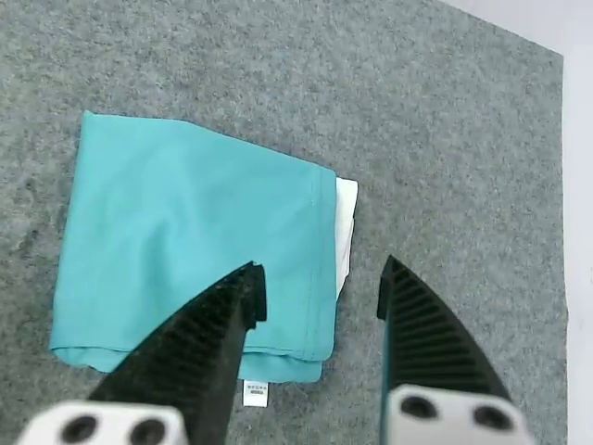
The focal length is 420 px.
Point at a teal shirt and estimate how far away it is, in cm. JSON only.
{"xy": [185, 242], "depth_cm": 25.2}
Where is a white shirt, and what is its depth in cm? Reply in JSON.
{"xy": [346, 222], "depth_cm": 31.2}
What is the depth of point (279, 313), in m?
0.26
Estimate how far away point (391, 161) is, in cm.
37.5
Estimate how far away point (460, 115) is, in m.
0.41
